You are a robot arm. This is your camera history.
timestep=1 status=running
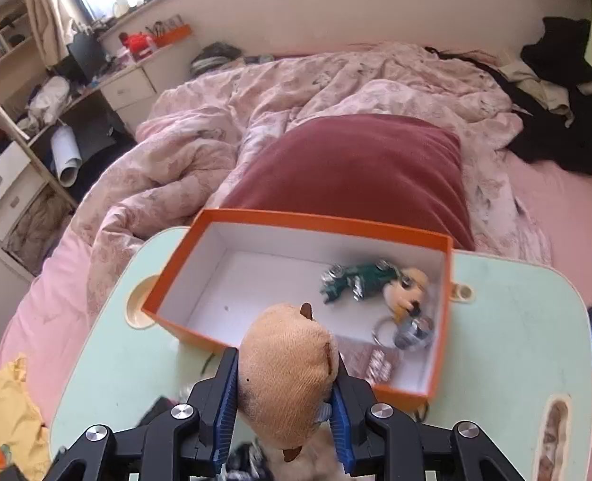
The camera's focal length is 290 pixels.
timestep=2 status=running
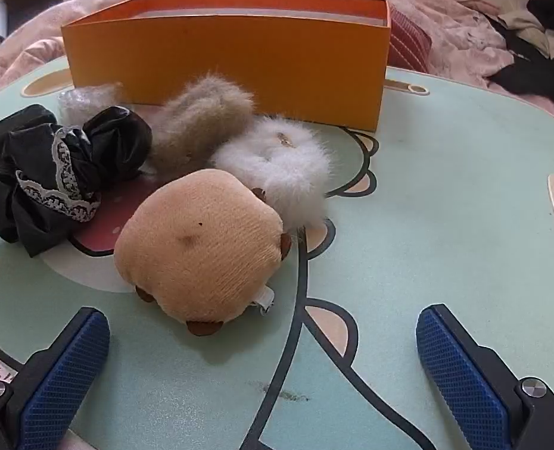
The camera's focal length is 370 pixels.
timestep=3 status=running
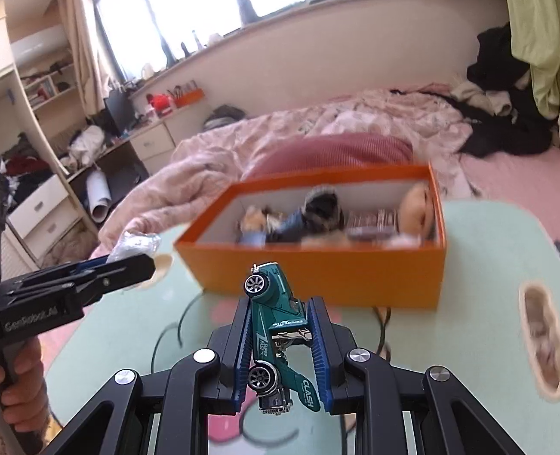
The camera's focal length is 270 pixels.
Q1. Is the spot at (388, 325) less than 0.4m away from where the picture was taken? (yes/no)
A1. Yes

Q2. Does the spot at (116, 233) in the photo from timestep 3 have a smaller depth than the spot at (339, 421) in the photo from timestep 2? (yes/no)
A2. No

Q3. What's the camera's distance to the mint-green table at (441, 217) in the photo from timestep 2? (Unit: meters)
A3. Approx. 0.167m

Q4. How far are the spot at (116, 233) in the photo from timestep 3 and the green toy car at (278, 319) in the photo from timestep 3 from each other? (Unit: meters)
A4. Approx. 0.615m

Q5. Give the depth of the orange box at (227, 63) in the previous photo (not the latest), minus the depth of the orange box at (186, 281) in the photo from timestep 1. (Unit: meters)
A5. -0.066m

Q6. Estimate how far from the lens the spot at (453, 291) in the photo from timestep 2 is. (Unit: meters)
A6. Approx. 0.135m

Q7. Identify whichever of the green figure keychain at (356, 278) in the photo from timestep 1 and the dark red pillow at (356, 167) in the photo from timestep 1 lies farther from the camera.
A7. The dark red pillow

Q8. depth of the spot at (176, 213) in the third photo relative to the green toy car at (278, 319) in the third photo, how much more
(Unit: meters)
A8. Approx. 0.435m

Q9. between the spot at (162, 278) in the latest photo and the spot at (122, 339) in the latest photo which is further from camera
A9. The spot at (162, 278) in the latest photo

